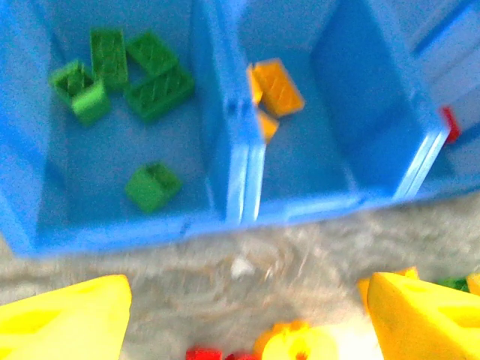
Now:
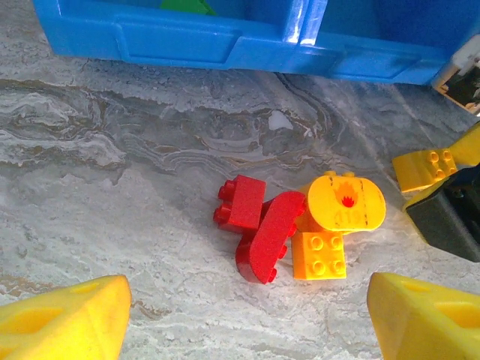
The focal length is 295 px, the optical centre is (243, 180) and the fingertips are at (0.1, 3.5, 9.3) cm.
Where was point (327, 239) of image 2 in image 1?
out of view
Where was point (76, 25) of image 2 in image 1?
[48, 249]
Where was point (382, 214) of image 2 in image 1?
out of view
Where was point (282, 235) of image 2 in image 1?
out of view
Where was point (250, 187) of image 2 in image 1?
[207, 357]
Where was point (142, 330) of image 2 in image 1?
out of view
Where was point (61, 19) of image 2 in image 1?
[35, 250]
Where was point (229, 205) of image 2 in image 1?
out of view
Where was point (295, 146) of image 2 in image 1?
[257, 290]
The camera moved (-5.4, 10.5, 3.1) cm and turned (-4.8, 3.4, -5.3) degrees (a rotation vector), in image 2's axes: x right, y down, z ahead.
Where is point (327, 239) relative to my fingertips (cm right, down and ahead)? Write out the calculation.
In image 1: out of view, so can't triangulate
Depth by eye: about 20.5 cm
Right of the camera = (x - centre x) * depth / focal length = (327 - 243) * 20.5 / 295 = 5.8 cm
Down from the camera = (y - centre y) * depth / focal length = (239 - 180) * 20.5 / 295 = 4.1 cm
From the fingertips = (right, down, depth) - fingertips = (5.8, 4.1, 20.5) - (0.1, 3.5, 9.3) = (5.7, 0.6, 11.2) cm
If I closed now, would that point be between the fingertips? no
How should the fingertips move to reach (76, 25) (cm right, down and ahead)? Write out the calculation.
In image 1: (48, 249)
Lens distortion: small
Without the rotation = (48, 249) rotated by (4.8, -3.4, 5.3) degrees = (20, 206)
Parallax in y = 206 - 25 = 181 px
Pixels from centre = 206 - 180 = 26 px
Depth = (focal length * move down - pixels from centre * move ahead) / parallax = (295 * 10.5 - 26 * 3.1) / 181 = (3097.5 - 80.6) / 181 = 3016.9 / 181 = 16.7 cm
Right of the camera: about -9.6 cm
Down from the camera: about -8.9 cm
From the fingertips = (right, down, depth) - fingertips = (-9.6, -8.9, 16.7) - (0.1, 3.5, 9.3) = (-9.7, -12.4, 7.4) cm
If I closed now, would that point be between the fingertips? no
